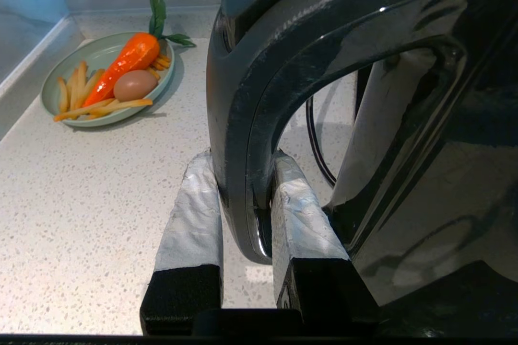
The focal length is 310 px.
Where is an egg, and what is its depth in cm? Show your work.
Pixel: (135, 84)
Edge pixels: (113, 88), (157, 81)
Apparent size = √((157 − 113)² + (88 − 81)²) = 45 px
Real size ≈ 5.6 cm
Depth = focal length × real size / apparent size = 310 × 5.6 / 45 = 38.6 cm
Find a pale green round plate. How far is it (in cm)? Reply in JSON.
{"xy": [99, 51], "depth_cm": 49.6}
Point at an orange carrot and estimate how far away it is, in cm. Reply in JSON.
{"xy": [139, 51], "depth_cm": 43.1}
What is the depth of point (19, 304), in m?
0.296
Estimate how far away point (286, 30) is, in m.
0.068
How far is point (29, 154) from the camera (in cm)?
41.5
